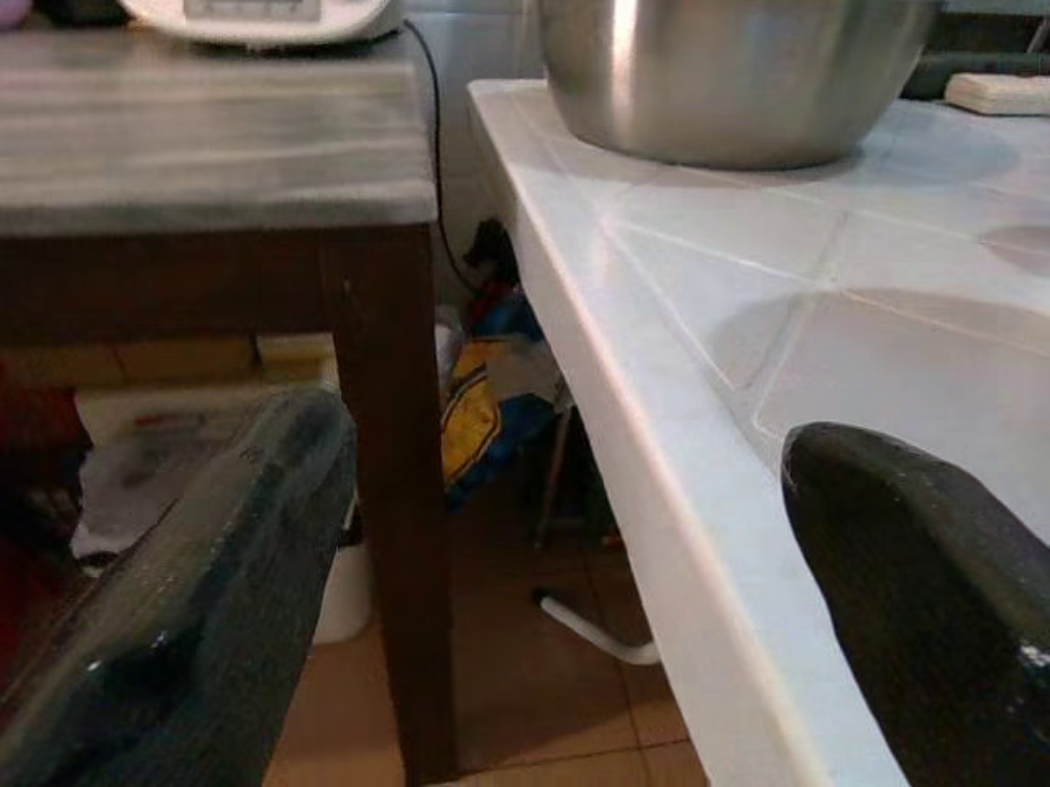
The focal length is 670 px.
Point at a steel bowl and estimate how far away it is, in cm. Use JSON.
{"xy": [712, 82], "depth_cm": 35.8}
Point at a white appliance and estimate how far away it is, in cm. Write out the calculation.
Pixel: (340, 25)
Endpoints: (148, 24), (399, 24)
Size in pixels = 399 − 148 = 251 px
Physical size ≈ 23.0 cm
Distance = focal length × physical size / size in pixels = 670 × 23.0 / 251 = 61.4 cm
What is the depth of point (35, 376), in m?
0.869
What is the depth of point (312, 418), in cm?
8.7
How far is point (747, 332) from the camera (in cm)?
23.0
